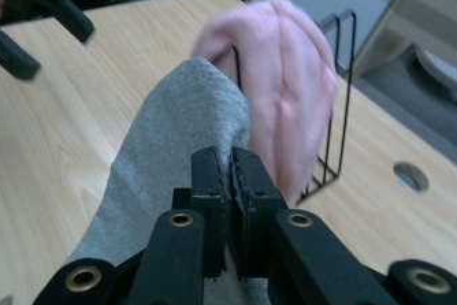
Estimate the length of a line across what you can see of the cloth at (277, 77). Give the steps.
Real span ≈ 13.4 cm
Edges: (235, 8), (319, 145)
Span in pixels = √((319 - 235)² + (145 - 8)²) = 161 px
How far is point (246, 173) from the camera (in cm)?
8.9
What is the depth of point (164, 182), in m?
0.133
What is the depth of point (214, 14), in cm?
60.0
